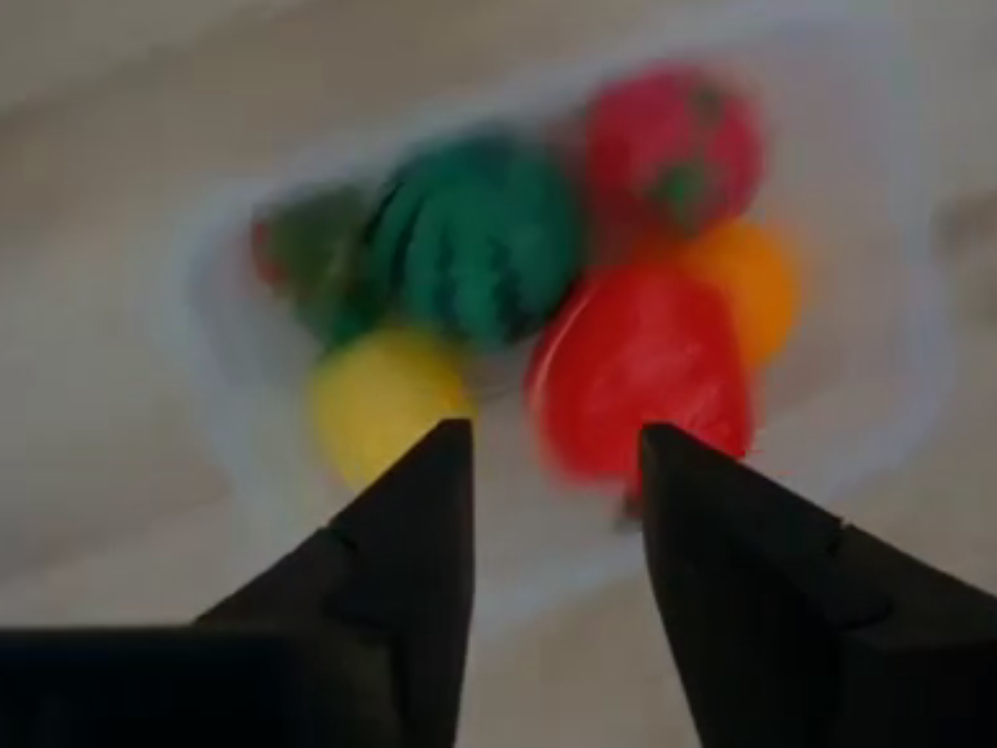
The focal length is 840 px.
<question>check: width of the small red strawberry at (x=674, y=132) < 2.7 cm?
Options: Yes | No</question>
<answer>No</answer>
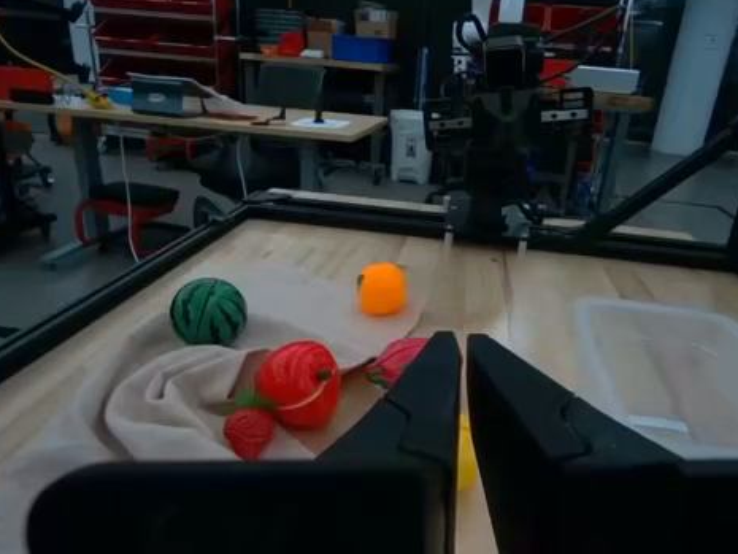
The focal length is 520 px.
<question>check: width of the orange at (x=383, y=278) < 8.1 cm?
Options: No | Yes</question>
<answer>Yes</answer>
